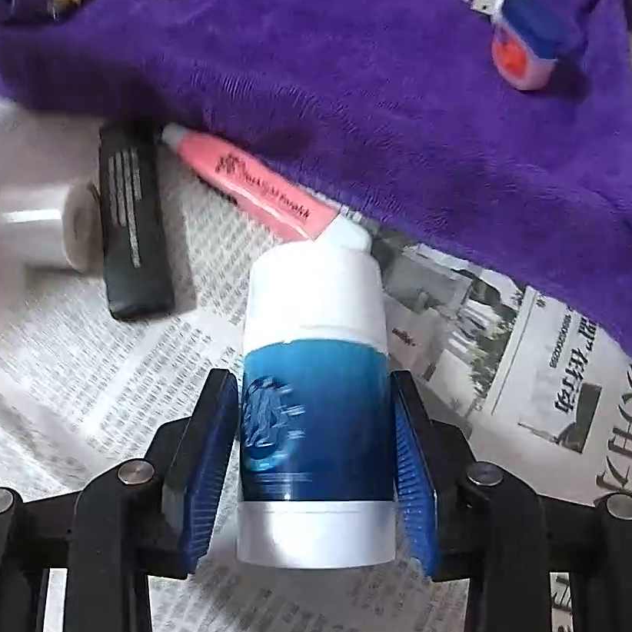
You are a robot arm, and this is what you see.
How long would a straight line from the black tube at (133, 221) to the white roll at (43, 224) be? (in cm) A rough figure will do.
~3 centimetres.
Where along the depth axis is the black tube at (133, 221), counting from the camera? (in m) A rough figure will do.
~0.15 metres.
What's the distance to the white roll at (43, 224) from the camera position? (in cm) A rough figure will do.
~13 centimetres.
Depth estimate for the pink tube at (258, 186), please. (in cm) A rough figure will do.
~15 centimetres.
